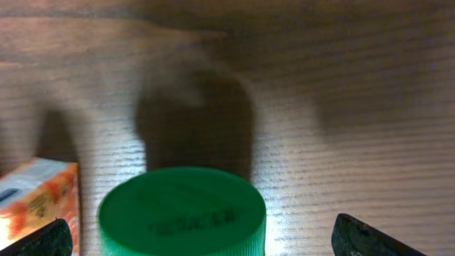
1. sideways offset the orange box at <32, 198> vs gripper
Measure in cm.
6.9 cm to the left.
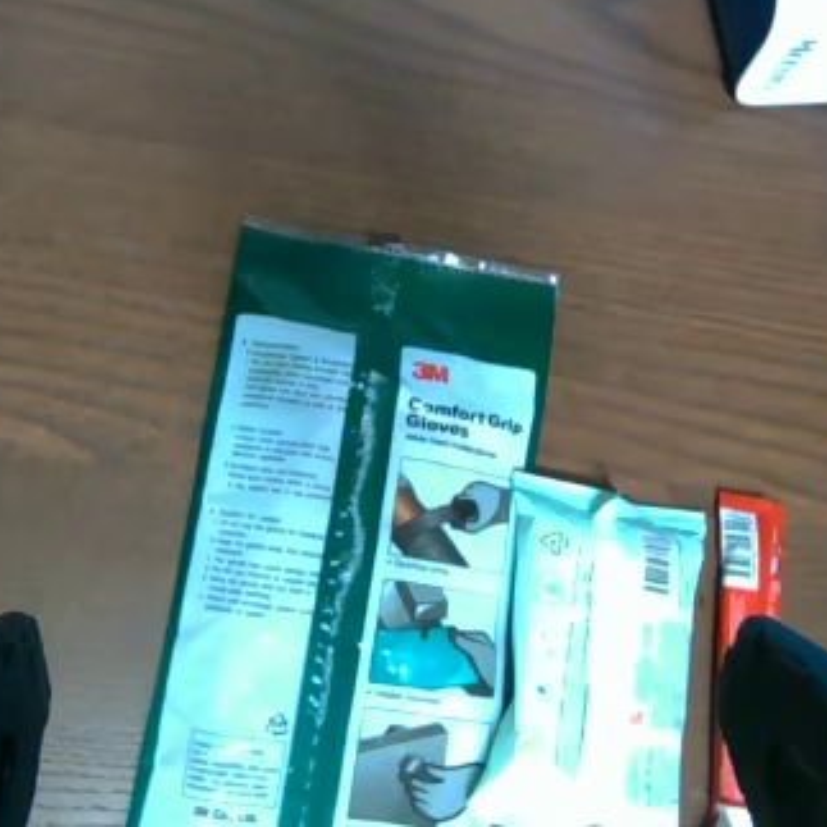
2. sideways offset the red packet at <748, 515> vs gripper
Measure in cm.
15.9 cm to the right.
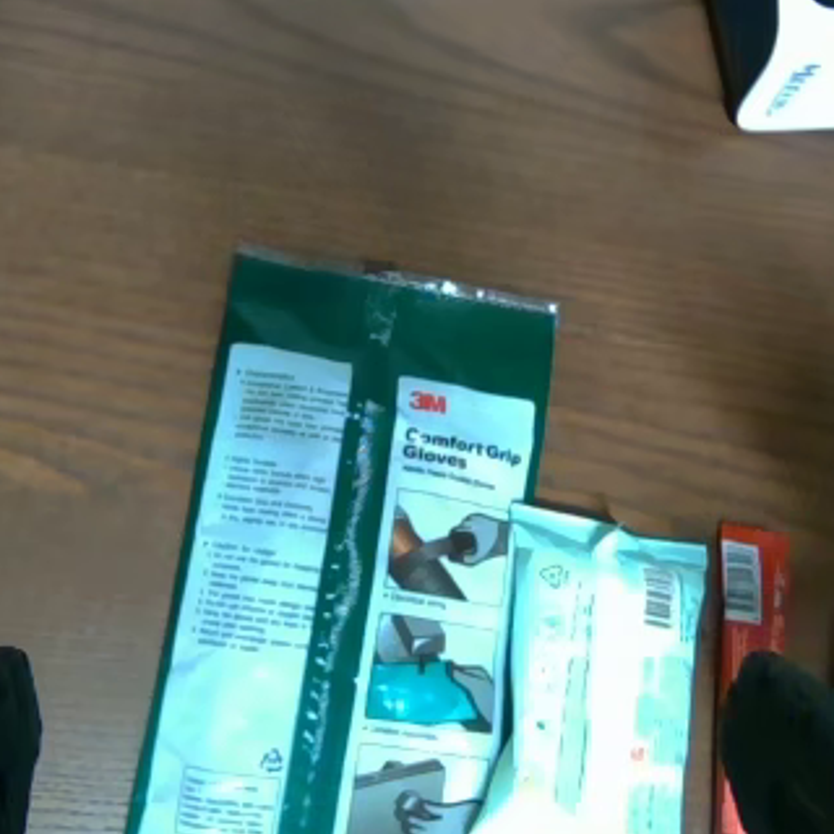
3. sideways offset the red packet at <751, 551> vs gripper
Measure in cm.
16.0 cm to the right.
